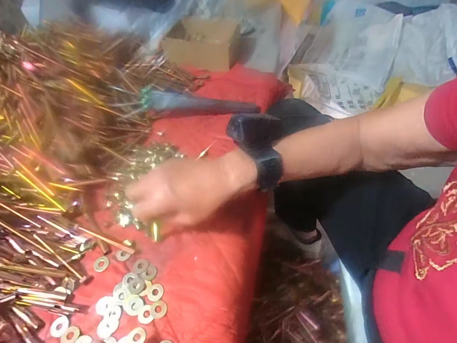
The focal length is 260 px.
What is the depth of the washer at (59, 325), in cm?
33.8
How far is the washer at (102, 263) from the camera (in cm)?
38.1
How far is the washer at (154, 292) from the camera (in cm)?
35.5
